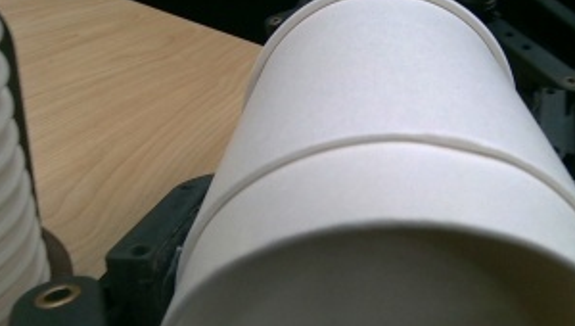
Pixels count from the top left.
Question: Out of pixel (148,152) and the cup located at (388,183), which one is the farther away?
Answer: pixel (148,152)

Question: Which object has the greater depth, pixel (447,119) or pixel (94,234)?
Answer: pixel (94,234)

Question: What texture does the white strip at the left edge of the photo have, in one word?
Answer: Ribbed

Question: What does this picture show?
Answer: A close-up of what look like white paper cups nested together, between dark gripper parts, with a light wooden surface behind.

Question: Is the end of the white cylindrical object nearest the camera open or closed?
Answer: Open

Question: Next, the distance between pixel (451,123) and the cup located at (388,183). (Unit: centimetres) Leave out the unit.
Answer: 1.6

